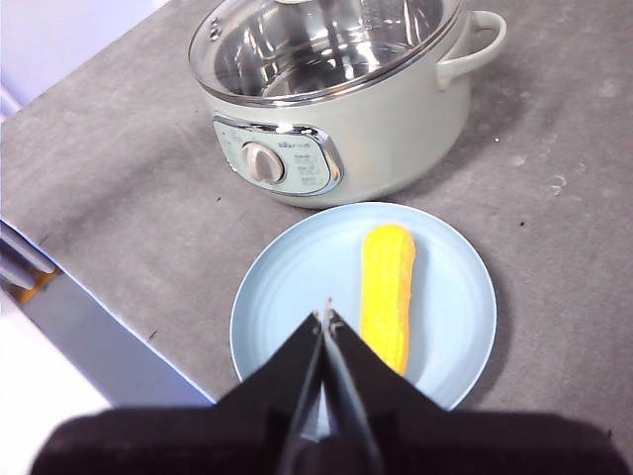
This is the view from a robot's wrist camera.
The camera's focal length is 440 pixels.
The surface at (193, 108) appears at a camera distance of 60 centimetres.
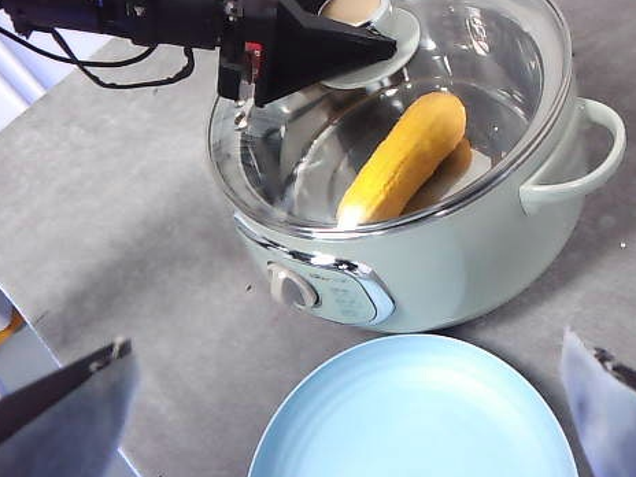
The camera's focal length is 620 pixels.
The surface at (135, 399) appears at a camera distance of 49 centimetres.
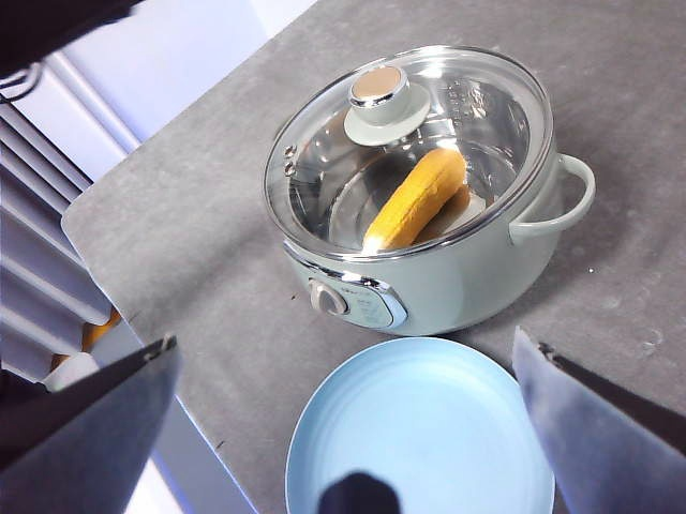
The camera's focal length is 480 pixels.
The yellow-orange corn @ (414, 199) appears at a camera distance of 42 centimetres.
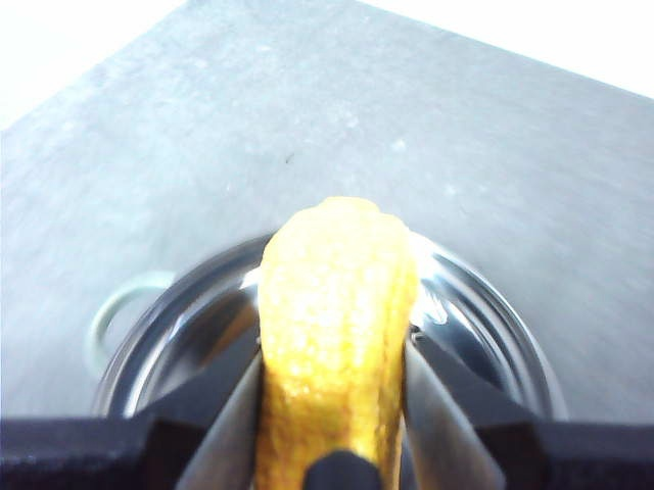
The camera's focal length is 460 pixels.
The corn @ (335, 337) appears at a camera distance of 10 centimetres.
